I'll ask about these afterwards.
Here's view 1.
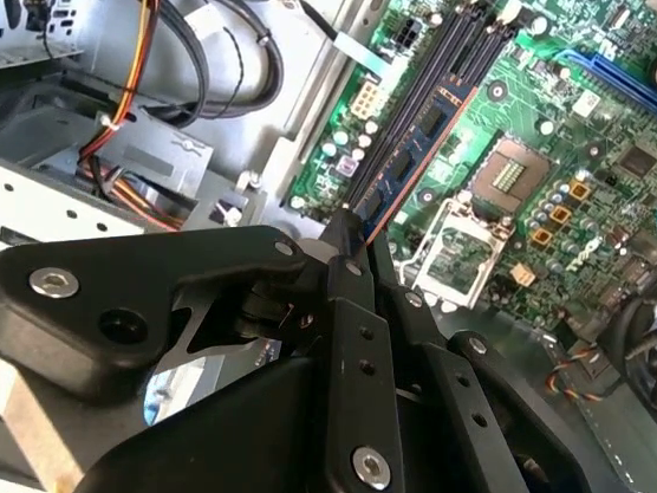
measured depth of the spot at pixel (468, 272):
32.6 cm
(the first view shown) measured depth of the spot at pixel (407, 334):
10.8 cm
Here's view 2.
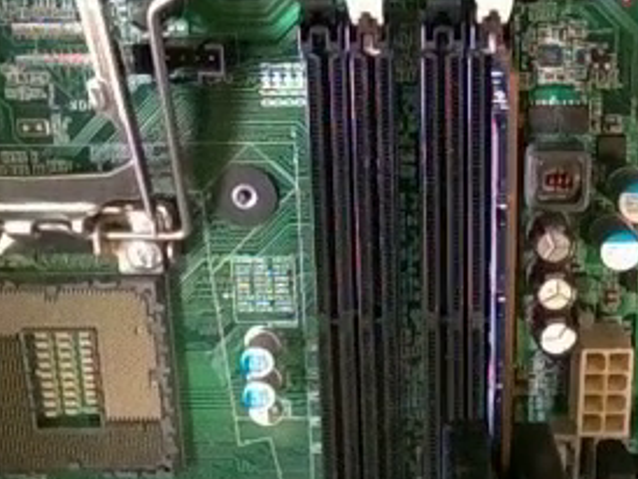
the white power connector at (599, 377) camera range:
17.1 cm
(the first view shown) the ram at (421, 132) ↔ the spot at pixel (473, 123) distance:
15.8 cm
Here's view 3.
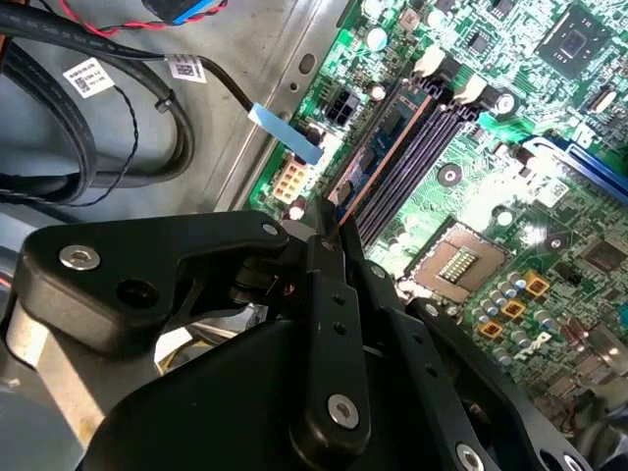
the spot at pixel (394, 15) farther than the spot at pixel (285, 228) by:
2.8 cm
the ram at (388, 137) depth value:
17.6 cm
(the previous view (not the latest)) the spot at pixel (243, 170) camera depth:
17.4 cm
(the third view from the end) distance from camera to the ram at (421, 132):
14.1 cm
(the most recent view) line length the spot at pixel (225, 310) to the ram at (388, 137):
11.2 cm
